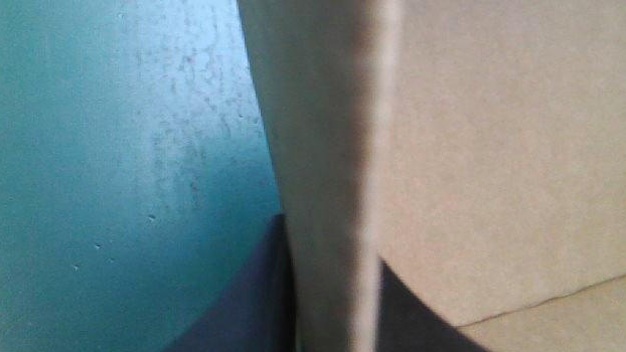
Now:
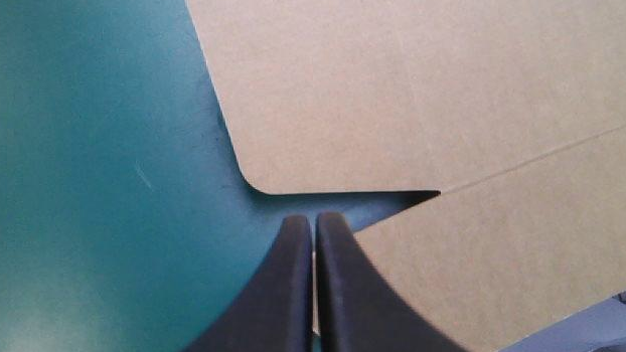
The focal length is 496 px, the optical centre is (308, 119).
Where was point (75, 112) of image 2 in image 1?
out of view
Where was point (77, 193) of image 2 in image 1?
out of view
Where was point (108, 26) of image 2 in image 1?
out of view
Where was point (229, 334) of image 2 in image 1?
on the gripper
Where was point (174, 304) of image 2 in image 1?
out of view
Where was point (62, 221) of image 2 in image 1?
out of view
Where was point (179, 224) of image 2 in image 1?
out of view
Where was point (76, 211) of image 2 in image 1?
out of view
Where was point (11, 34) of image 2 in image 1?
out of view
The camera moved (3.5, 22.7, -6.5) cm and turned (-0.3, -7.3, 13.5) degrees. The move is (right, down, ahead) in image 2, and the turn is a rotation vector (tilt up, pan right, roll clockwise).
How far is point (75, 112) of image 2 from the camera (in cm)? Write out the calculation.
In image 1: out of view, so can't triangulate
Depth by eye ≈ 30.3 cm
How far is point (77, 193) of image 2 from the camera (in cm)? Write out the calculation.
In image 1: out of view, so can't triangulate
Depth by eye ≈ 29.0 cm
